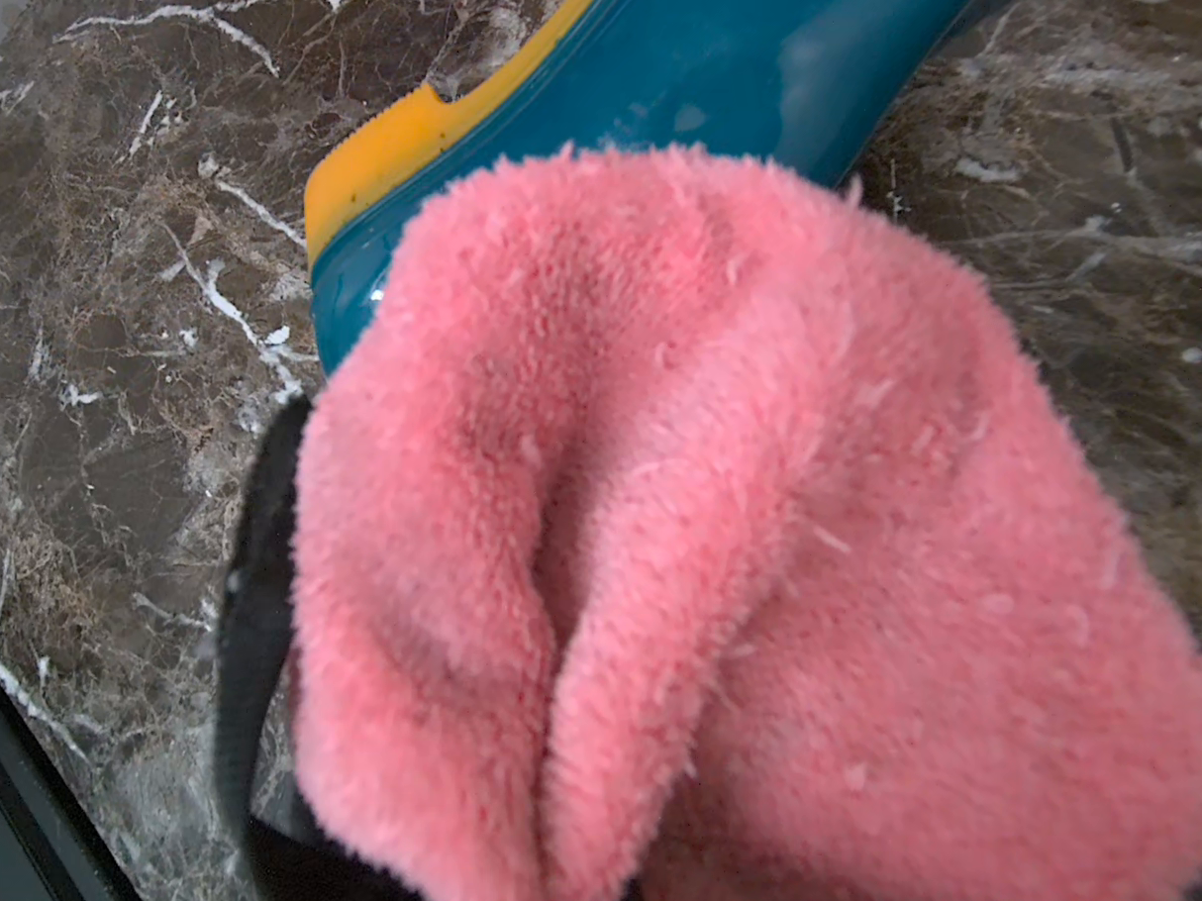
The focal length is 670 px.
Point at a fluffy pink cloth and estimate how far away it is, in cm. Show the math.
Position in the image: (735, 614)
Edges: (296, 596), (1164, 596)
Size in the image = 1164 - 296 = 868 px
Real size ≈ 9.9 cm
Distance = focal length × real size / size in the image = 670 × 9.9 / 868 = 7.6 cm
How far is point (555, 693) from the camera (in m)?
0.073
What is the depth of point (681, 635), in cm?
7.1
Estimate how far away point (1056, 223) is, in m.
0.181
